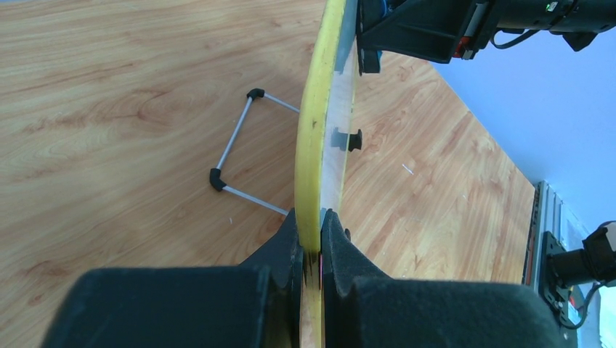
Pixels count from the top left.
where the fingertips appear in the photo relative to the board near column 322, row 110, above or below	below
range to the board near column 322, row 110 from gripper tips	8 centimeters
